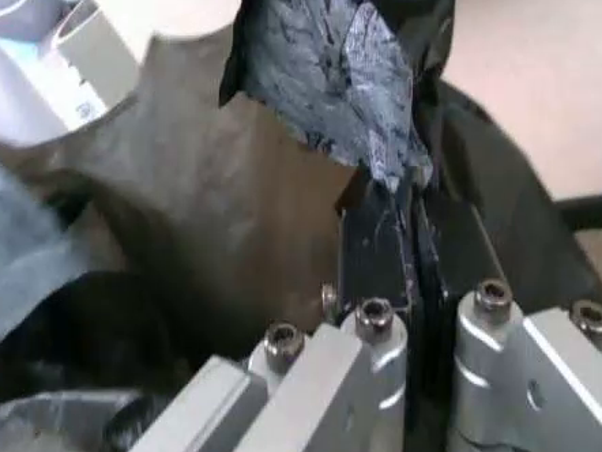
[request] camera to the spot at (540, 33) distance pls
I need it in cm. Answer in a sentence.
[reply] The camera sees the spot at (540, 33) at a depth of 49.4 cm.
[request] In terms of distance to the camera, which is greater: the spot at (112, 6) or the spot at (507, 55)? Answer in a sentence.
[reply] Measured from the camera, the farther of the spot at (112, 6) and the spot at (507, 55) is the spot at (112, 6).
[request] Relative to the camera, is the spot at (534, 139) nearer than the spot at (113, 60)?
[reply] yep
